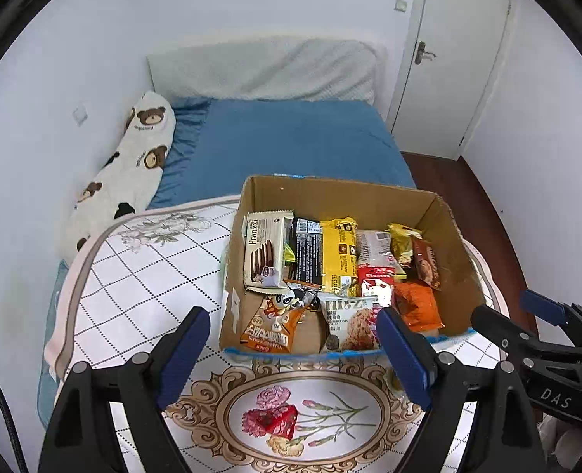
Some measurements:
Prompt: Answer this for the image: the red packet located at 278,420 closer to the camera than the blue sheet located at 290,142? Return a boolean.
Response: true

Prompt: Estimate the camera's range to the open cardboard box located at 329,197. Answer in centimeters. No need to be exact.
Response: 37 centimeters

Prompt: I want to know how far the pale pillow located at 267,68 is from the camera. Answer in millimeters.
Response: 1185 millimeters

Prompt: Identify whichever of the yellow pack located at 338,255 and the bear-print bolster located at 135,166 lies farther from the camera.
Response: the bear-print bolster

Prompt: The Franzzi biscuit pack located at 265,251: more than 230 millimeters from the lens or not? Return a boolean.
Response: true

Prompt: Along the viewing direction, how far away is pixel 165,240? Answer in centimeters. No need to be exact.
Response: 36 centimeters

